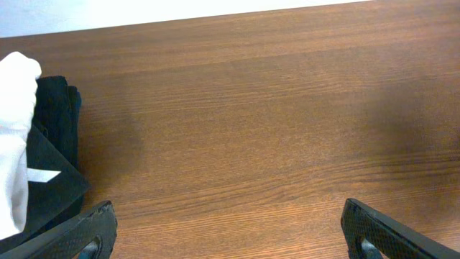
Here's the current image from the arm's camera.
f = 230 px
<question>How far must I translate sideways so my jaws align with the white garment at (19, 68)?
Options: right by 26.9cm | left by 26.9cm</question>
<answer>left by 26.9cm</answer>
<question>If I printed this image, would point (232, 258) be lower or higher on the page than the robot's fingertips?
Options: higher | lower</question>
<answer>lower</answer>
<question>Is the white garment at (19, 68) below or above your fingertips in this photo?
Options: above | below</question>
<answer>above</answer>
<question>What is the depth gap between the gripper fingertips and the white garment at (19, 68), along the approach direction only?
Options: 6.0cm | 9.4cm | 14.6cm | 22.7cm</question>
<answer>22.7cm</answer>
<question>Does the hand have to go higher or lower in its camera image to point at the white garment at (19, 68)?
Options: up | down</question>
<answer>up</answer>
